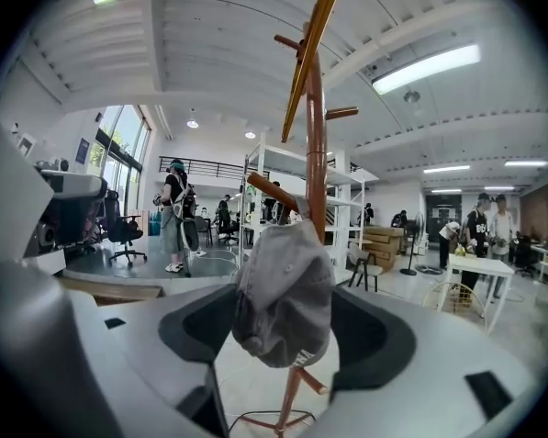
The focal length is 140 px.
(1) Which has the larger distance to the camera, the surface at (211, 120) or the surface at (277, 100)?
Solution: surface at (211, 120)
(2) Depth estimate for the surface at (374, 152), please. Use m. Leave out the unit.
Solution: 2.56
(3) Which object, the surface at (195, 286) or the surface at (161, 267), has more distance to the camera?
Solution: surface at (161, 267)
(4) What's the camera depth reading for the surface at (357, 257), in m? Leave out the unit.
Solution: 1.77
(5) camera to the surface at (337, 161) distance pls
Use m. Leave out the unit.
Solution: 2.73
